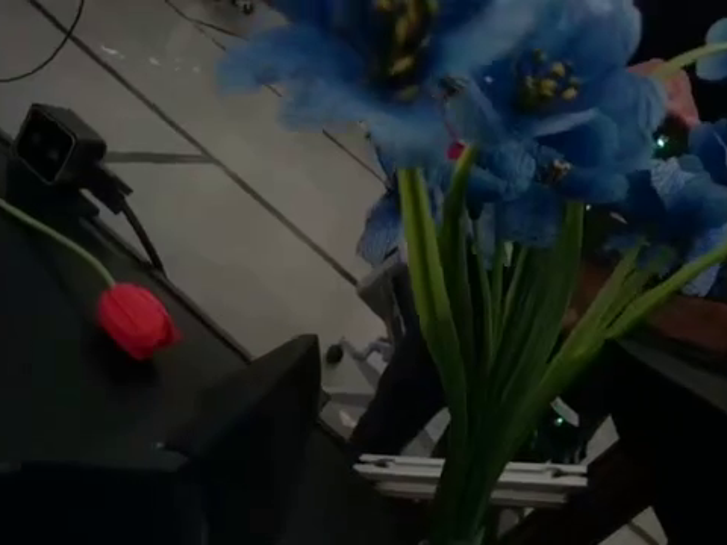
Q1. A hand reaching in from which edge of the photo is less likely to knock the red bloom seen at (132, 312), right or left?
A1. Right.

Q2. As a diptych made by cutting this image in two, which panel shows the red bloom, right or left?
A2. Left.

